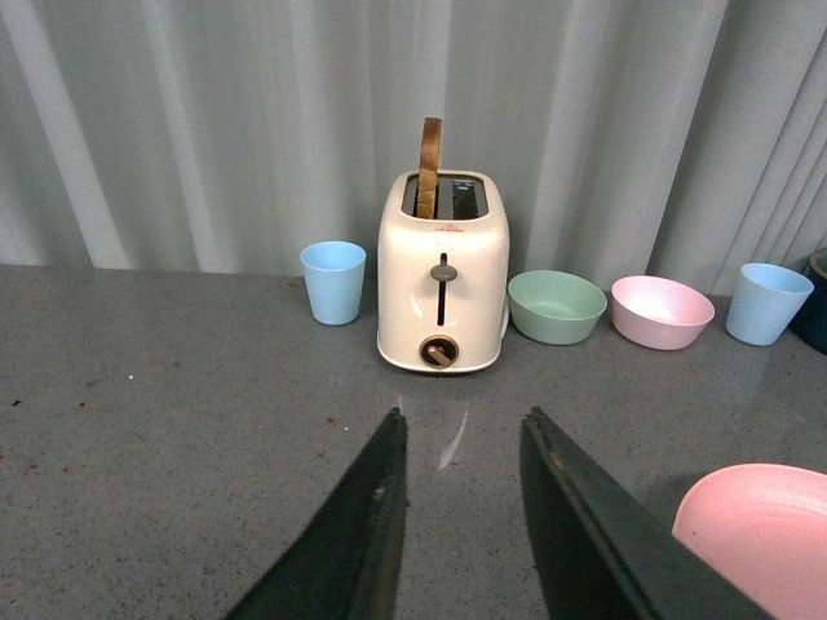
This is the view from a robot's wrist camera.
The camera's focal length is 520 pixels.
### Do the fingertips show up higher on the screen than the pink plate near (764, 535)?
Yes.

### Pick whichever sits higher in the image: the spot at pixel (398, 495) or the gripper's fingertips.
In the image, the gripper's fingertips appear higher than the spot at pixel (398, 495).

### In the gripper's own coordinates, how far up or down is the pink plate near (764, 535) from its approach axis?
You'd move 27.5 cm down.

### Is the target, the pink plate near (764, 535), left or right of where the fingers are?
Should be right.

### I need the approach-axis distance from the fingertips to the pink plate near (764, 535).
Looks like 18.1 cm.

